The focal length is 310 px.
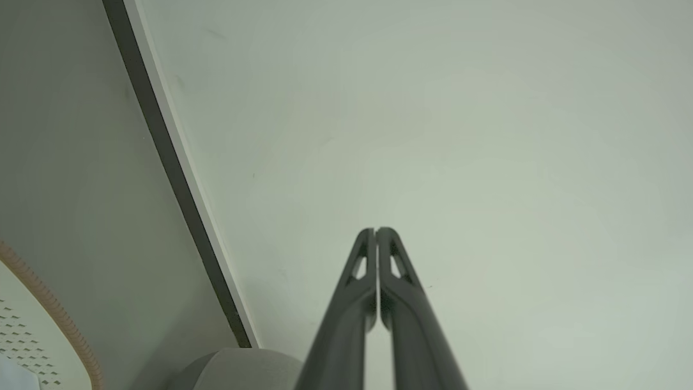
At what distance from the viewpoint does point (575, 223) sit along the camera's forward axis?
65.1cm

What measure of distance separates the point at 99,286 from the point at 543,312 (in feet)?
3.261

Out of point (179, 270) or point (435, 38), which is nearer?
point (435, 38)

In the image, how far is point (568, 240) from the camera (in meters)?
0.672

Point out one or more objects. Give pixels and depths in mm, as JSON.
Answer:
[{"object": "basket", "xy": [56, 326], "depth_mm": 341}]

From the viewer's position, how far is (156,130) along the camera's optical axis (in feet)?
2.204

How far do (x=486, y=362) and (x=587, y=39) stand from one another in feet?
2.856

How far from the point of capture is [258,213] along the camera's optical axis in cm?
74.6

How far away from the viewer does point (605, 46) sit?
499mm

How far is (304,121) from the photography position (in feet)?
2.072

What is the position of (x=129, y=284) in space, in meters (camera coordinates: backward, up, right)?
(-0.602, -0.172, -0.414)

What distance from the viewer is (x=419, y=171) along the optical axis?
649mm

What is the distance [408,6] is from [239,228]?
593 millimetres

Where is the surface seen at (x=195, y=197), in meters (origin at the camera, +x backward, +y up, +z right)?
(-0.726, -0.006, -0.340)

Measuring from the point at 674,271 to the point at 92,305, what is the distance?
1228 millimetres

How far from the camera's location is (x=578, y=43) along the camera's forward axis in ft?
1.658

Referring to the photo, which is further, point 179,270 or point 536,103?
point 179,270

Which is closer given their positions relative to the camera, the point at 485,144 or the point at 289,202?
the point at 485,144
